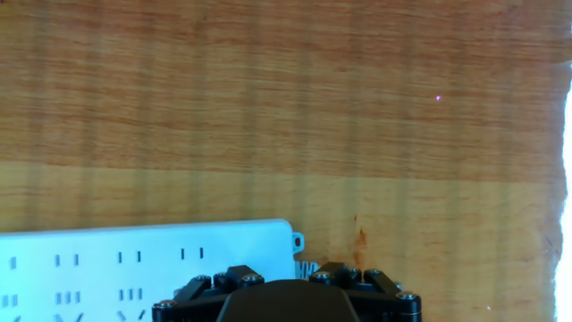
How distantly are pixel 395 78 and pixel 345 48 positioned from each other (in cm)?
4.5

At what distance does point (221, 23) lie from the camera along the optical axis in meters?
0.310

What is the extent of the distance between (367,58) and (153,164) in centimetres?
18.4

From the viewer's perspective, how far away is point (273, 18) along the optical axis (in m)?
0.312

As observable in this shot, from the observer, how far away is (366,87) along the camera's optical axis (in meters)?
0.314

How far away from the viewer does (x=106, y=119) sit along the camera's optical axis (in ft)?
1.006

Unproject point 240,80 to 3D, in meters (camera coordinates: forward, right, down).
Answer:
(0.310, -0.037, -0.067)

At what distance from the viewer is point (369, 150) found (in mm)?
313

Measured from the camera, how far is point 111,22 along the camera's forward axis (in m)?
0.307

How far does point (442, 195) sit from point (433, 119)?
6.0cm

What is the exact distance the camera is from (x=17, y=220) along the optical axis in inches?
11.93

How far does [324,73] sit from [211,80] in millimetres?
88

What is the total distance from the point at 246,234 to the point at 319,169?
76mm

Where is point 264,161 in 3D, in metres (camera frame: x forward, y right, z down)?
(0.310, -0.020, -0.004)

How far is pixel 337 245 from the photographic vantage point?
31.1 cm

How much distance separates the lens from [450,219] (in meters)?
0.315

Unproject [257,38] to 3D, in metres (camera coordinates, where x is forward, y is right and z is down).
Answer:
(0.311, -0.024, -0.099)

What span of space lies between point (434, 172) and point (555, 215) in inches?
4.00
